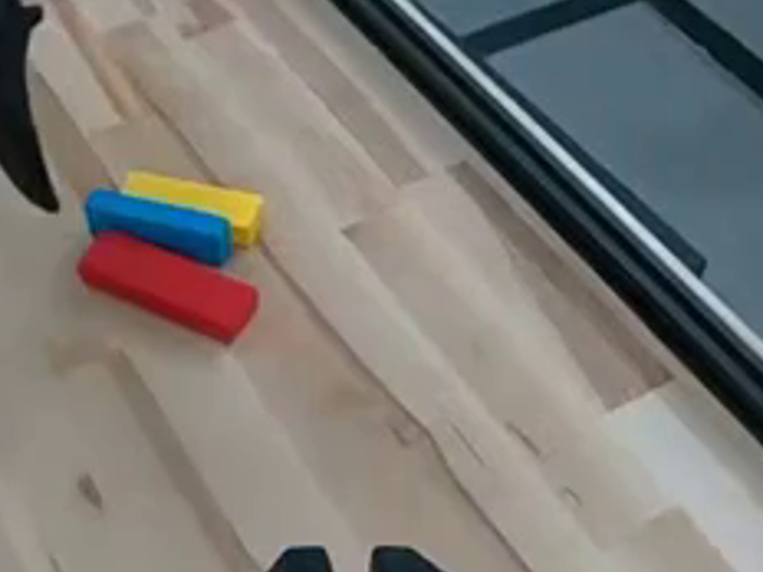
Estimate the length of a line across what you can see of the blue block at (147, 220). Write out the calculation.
True span: about 8.0 cm
Edge pixels: (85, 203), (231, 245)
Span in pixels = sqrt((231 - 85)^2 + (245 - 203)^2) = 152 px
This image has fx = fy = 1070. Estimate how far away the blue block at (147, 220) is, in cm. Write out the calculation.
Distance from the camera = focal length * true span / span in pixels = 1070 * 8.0 / 152 = 56.3 cm
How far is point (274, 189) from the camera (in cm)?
58.8
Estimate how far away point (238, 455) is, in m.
0.495
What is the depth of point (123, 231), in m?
0.556
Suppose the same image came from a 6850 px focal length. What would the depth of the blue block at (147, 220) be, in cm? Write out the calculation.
Distance from the camera = focal length * true span / span in pixels = 6850 * 8.0 / 152 = 360.5 cm
